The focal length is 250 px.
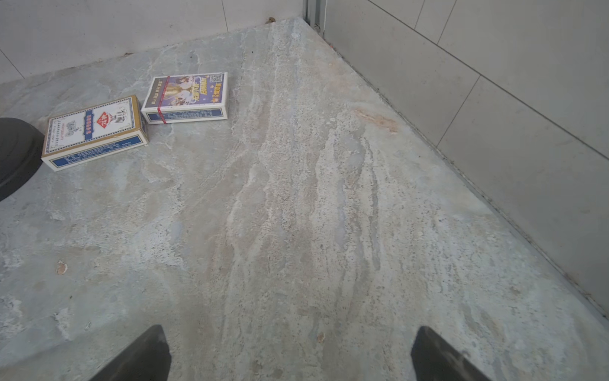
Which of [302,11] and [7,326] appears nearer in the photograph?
[7,326]

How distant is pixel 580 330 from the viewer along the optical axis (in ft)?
0.575

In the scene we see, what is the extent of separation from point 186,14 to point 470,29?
1.278ft

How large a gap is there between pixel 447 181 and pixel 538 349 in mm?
125

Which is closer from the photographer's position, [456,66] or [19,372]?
[19,372]

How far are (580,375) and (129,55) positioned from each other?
0.561 metres

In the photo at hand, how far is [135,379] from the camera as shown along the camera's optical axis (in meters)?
0.069

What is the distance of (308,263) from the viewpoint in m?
0.191

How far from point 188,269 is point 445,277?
0.629ft

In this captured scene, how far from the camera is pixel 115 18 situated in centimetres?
34.9

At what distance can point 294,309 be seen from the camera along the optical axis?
17.2 centimetres

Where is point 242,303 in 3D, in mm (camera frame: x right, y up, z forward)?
(-44, -74, 173)

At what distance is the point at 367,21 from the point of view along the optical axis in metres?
0.364

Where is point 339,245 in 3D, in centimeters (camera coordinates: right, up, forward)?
(2.7, -4.1, 20.0)

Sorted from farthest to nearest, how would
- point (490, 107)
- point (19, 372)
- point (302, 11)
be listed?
point (302, 11), point (490, 107), point (19, 372)

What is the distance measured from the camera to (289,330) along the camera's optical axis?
0.540 ft

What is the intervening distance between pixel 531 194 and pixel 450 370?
0.794 ft

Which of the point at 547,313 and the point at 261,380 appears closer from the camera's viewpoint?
the point at 261,380

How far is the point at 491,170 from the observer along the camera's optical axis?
0.271 metres

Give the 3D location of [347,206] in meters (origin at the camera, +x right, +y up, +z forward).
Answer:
(0.037, -0.014, 0.221)

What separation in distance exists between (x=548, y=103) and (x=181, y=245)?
0.307 meters

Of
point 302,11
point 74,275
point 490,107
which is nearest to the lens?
point 74,275

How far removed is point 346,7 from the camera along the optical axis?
1.288 ft
